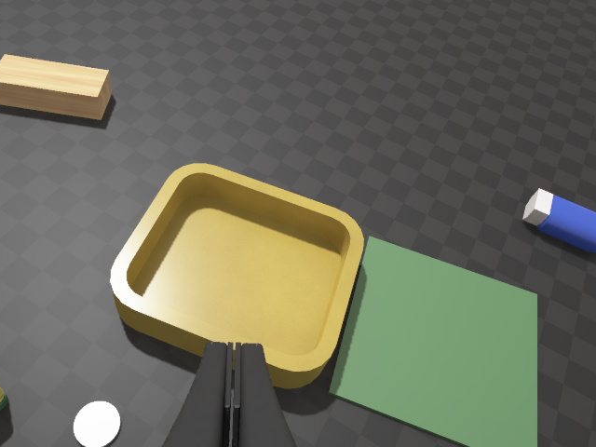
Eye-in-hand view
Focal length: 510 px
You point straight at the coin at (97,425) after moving 6.3cm to the left and 6.3cm down.
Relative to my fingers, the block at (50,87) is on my left.
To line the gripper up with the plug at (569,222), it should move 20.4cm to the right and 0.5cm up.
